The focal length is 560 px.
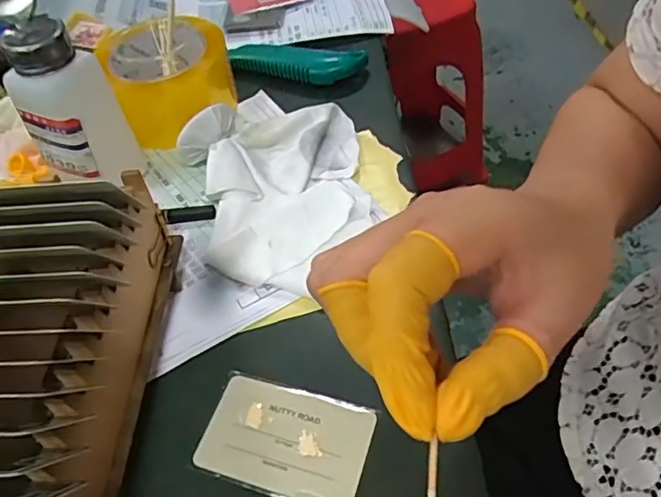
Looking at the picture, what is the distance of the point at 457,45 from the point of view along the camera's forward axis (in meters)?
1.17

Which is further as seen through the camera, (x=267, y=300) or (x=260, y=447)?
(x=267, y=300)

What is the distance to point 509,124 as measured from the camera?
1.56 m

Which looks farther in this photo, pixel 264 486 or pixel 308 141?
pixel 308 141

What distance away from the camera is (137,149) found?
0.42m

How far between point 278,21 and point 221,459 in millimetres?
431

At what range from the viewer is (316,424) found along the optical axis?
293 mm

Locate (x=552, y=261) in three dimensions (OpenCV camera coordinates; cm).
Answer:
(7.4, 0.4, 19.1)

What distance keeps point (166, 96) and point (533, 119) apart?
53.75 inches

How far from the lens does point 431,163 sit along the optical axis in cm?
132.2

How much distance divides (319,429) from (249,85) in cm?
32.5

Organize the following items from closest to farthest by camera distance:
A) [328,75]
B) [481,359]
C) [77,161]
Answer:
[481,359] < [77,161] < [328,75]

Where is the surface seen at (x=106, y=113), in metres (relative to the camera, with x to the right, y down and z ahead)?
(-0.155, -0.093, 0.384)

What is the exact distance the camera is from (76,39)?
57.4 cm

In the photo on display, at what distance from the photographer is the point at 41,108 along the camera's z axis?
0.36 m

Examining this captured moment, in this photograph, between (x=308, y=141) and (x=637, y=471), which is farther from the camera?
(x=308, y=141)

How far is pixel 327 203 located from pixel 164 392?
0.532 feet

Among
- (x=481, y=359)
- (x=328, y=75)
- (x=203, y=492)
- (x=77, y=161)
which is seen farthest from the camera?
(x=328, y=75)

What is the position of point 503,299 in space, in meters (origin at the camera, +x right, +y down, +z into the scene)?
(0.060, 0.018, 0.197)

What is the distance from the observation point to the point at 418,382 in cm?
16.7

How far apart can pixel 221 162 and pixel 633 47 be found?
0.850ft

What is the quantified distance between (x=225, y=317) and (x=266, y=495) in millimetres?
111

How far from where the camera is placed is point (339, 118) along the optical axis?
1.493ft
